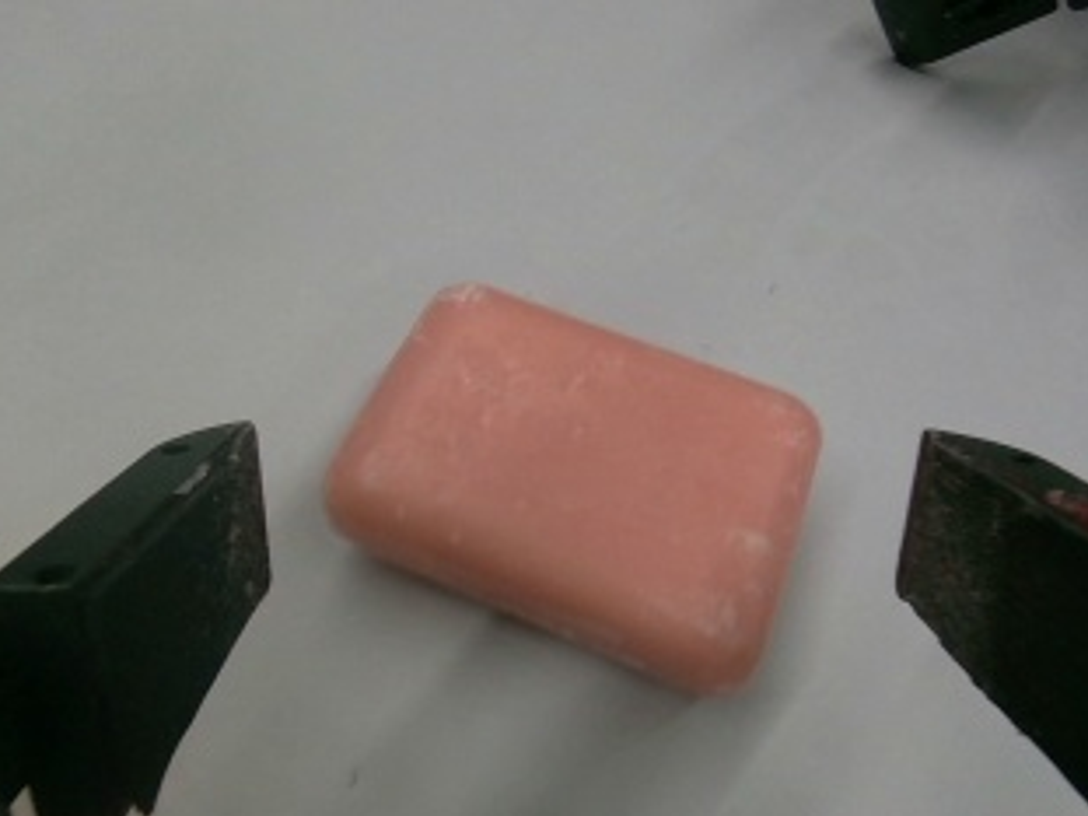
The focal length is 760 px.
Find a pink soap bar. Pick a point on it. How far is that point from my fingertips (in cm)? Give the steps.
Where the fingertips would meet: pixel (572, 471), depth ≈ 11.4 cm
Pink soap bar: pixel (571, 471), depth ≈ 12.6 cm
Ahead = object depth − fingertip depth = 12.6 − 11.4 = 1.2 cm
Right of the fingertips ≈ 0.1 cm
Down from the fingertips ≈ 0.1 cm
Straight-line distance = √(ahead² + right² + down²) = √(1.2² + 0.1² + 0.1²) = 1.2 cm
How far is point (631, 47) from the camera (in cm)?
22.8
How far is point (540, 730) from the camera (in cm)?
13.3
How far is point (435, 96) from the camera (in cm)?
21.5
